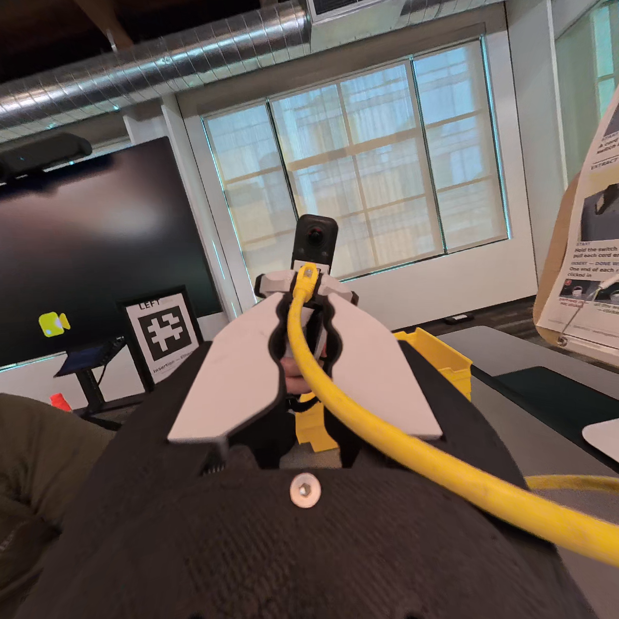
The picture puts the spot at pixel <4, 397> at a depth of 1.0 feet.
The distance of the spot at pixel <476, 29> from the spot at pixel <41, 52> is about 13.2 feet.
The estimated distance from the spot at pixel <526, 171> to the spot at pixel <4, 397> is 12.9 feet.
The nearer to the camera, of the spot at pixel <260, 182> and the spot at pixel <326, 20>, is the spot at pixel <326, 20>.
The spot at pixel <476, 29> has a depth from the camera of 8.4 feet.
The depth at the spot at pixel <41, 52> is 7.4 feet.
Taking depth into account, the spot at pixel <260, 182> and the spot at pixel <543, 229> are 10.0 feet apart.
